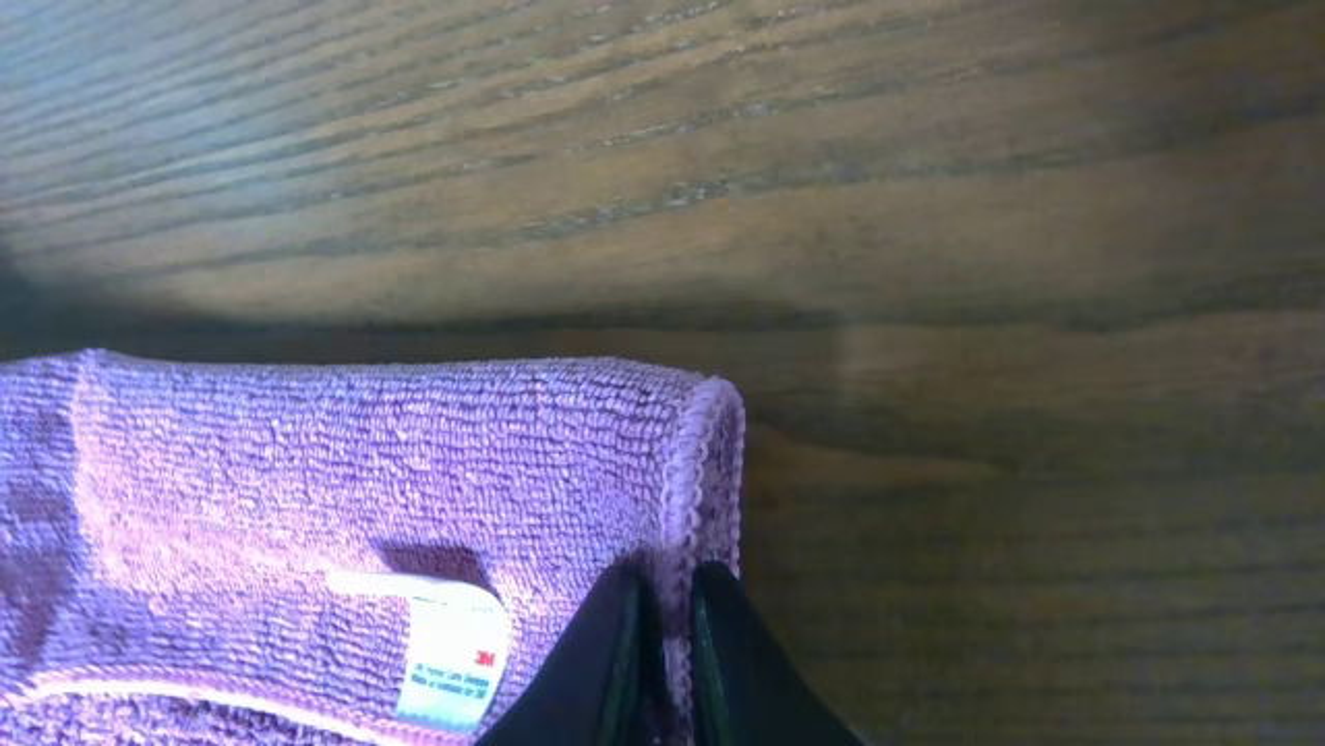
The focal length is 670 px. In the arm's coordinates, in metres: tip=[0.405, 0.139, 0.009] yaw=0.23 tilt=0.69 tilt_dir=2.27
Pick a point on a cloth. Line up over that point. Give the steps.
Cloth: pixel (210, 483)
Where the gripper would land: (655, 617)
Error right in the picture: about -0.090 m
Error up in the picture: about 0.018 m
Picture right, in the arm's axes = (cos(yaw), sin(yaw)) = (cos(0.23), sin(0.23)) = (0.974, 0.228)
Picture up, in the arm's axes = (-sin(yaw), cos(yaw)) = (-0.228, 0.974)
Move = error right * picture right + error up * picture up = -0.090 * (0.974, 0.228) + 0.018 * (-0.228, 0.974) = (-0.092, -0.003) m
Target = tip + move = (0.405, 0.139) + (-0.092, -0.003) = (0.313, 0.136) m
Distance to move = sqrt((-0.092)^2 + (-0.003)^2) = 0.092 m
Already lined up (within 0.02 m)? 0.092 >= 0.02, so no
